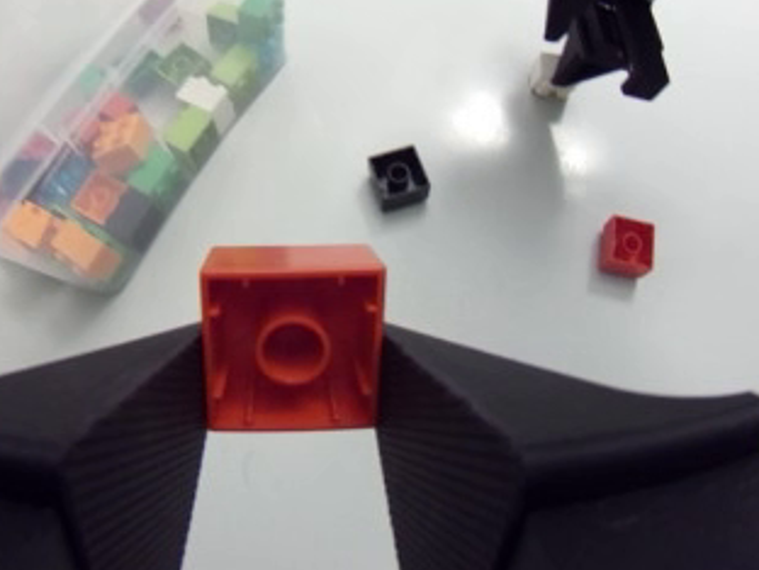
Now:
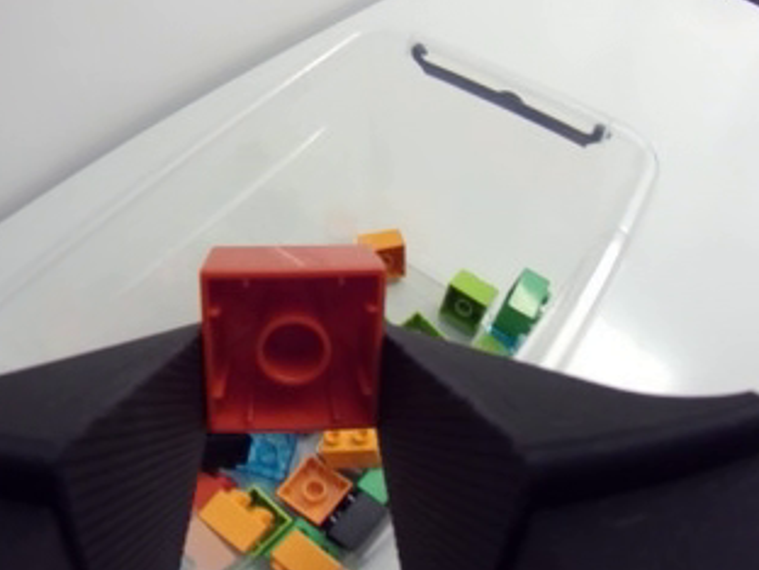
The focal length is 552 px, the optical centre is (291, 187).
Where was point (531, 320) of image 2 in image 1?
[269, 21]
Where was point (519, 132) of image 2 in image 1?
out of view
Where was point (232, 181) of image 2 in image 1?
out of view
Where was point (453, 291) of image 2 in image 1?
[212, 19]
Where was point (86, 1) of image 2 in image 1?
out of view
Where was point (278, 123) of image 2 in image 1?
out of view
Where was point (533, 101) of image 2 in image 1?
out of view
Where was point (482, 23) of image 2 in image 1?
out of view
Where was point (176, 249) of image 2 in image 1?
out of view
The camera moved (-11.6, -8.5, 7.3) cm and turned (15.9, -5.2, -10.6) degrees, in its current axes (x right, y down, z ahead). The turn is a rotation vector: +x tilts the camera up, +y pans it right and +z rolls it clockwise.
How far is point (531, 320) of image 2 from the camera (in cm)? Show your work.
In image 1: (269, 21)
Lens distortion: too large to triangulate
Depth by eye ≈ 29.7 cm
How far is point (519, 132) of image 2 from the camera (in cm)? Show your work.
In image 1: out of view, so can't triangulate
Depth by eye ≈ 28.8 cm
